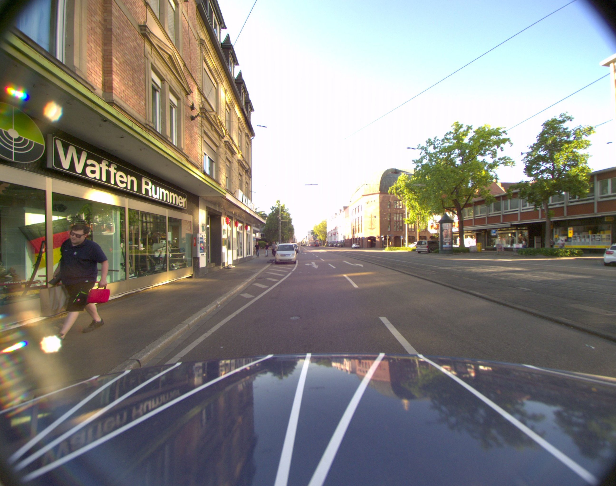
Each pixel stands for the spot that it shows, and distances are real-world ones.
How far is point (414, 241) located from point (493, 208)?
36.3m

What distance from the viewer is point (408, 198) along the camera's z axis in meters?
39.9

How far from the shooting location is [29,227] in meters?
4.40

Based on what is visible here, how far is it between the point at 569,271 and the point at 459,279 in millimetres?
8264

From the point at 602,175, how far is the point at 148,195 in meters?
35.4

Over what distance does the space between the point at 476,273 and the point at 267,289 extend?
31.8ft

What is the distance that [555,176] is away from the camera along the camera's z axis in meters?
20.6

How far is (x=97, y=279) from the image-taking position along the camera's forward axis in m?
3.44

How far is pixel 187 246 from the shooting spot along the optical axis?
9.02 meters

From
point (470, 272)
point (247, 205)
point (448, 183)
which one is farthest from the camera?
point (448, 183)

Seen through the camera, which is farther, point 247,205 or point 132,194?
point 247,205

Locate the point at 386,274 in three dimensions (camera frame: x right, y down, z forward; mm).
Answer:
(3765, 1443, 10543)

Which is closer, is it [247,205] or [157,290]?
[157,290]

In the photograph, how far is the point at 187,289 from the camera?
7723 mm

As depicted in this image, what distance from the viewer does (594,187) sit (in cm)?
2079

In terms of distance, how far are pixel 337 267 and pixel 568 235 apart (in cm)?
2938

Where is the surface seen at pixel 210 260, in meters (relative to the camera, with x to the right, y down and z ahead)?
(-5.82, 0.91, 12.82)

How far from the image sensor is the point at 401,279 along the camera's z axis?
30.2 feet

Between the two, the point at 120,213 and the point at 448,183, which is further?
the point at 448,183

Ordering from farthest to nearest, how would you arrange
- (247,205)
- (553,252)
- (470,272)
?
(553,252)
(247,205)
(470,272)

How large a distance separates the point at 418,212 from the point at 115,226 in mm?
44095

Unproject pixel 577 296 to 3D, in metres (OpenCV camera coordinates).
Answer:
(7.29, 1.40, 5.89)

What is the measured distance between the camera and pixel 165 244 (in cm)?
888
